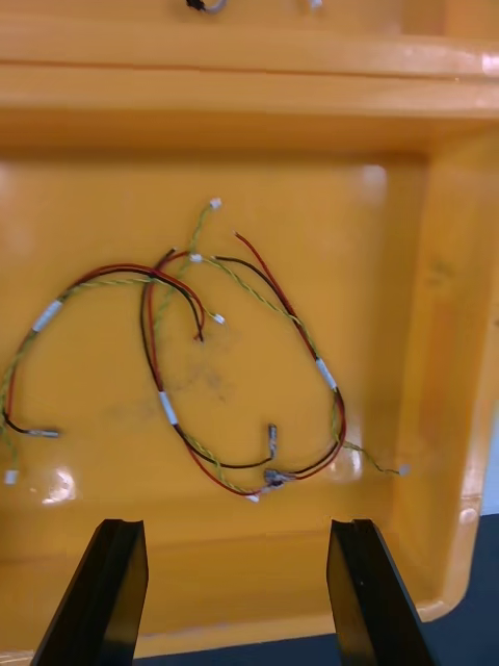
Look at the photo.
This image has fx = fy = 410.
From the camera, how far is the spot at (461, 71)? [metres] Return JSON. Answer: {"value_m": 0.172}
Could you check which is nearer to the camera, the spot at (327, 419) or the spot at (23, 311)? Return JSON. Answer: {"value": "spot at (23, 311)"}
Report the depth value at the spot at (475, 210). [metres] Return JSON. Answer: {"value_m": 0.212}
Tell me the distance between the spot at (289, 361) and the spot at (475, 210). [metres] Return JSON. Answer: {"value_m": 0.135}
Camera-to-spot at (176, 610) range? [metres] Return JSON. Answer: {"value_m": 0.252}
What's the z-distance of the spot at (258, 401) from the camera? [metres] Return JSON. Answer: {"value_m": 0.273}
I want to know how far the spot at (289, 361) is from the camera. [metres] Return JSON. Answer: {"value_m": 0.268}
